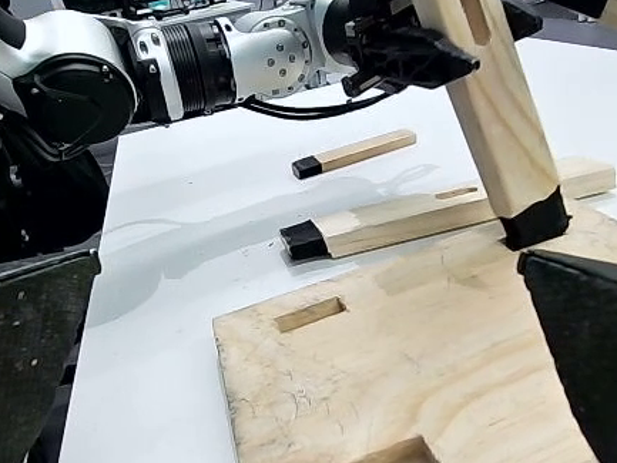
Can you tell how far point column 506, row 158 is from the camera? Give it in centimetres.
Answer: Approx. 25.0 centimetres
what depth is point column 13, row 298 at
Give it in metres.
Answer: Approx. 0.070 metres
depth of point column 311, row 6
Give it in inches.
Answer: Approx. 12.8 inches
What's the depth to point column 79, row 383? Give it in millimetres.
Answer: Approx. 258 millimetres
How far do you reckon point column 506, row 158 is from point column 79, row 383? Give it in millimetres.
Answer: Approx. 283 millimetres
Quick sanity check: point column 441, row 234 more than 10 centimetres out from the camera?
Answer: Yes
